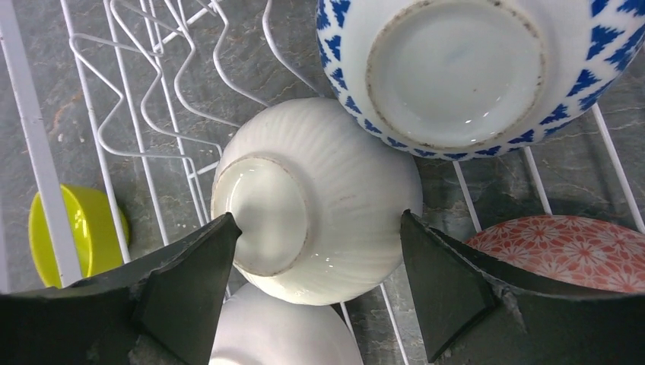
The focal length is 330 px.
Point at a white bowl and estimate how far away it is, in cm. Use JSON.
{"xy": [316, 189], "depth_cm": 13.8}
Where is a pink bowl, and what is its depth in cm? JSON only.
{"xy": [583, 251], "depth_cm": 11.7}
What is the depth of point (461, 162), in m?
0.189
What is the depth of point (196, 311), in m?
0.100
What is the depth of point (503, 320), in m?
0.065
